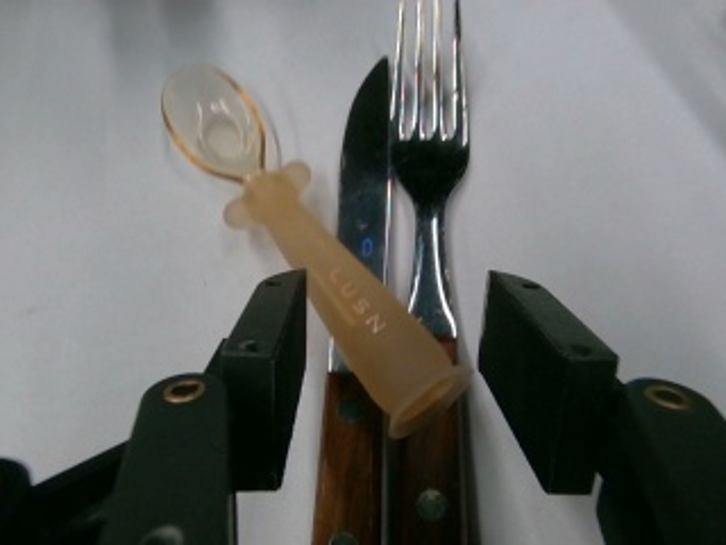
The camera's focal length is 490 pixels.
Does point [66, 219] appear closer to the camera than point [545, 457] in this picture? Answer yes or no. no
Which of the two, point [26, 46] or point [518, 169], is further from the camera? point [26, 46]
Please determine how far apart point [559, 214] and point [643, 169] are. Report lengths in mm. 29 millimetres
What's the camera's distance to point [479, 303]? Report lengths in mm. 131 millimetres
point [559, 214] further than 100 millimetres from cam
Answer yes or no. yes
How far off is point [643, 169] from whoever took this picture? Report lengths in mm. 144 millimetres
